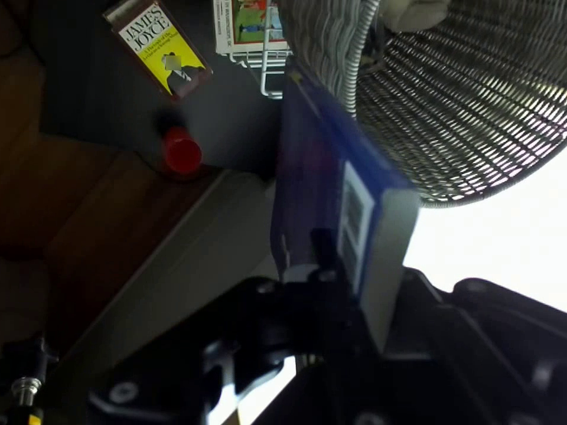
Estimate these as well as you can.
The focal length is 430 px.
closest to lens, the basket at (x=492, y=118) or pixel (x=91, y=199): The basket at (x=492, y=118)
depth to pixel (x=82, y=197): 1.42m
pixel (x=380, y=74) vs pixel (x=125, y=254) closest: Pixel (x=380, y=74)
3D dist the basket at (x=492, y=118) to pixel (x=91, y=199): 1.30m
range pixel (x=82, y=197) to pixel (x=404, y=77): 1.20m
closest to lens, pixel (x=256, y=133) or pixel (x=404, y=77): Pixel (x=404, y=77)
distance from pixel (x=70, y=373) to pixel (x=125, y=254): 0.52m
